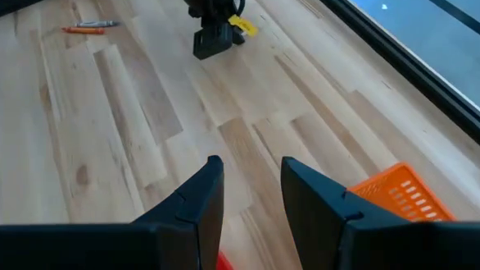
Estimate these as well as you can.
To center the gripper on the orange basket near <396, 190>, go left or right?
Answer: Should be right.
Report the distance the orange basket near <396, 190> lies ahead of the fingertips along the gripper's heading.
Answer: Estimated 15.3 centimetres.
Up-down offset from the TCP line to the orange basket near <396, 190>, per the wrist camera?
Answer: That's 12.0 centimetres down, gripper frame.
